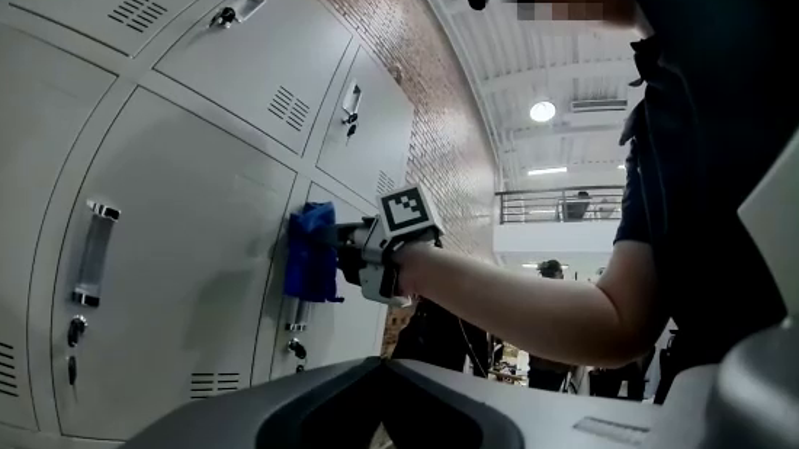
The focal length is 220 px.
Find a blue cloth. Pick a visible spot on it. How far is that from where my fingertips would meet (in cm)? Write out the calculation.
Where the fingertips would meet: at (395, 355), depth ≈ 11.0 cm
Blue cloth: at (308, 276), depth ≈ 32.7 cm
Forward = object depth − fingertip depth = 32.7 − 11.0 = 21.7 cm
Right of the fingertips ≈ -11.9 cm
Down from the fingertips ≈ -2.0 cm
Distance = √(forward² + right² + down²) = √(21.7² + (-11.9)² + (-2.0)²) = 24.8 cm
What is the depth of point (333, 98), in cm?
39.3
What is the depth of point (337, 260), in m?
0.35
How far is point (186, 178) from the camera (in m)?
0.21
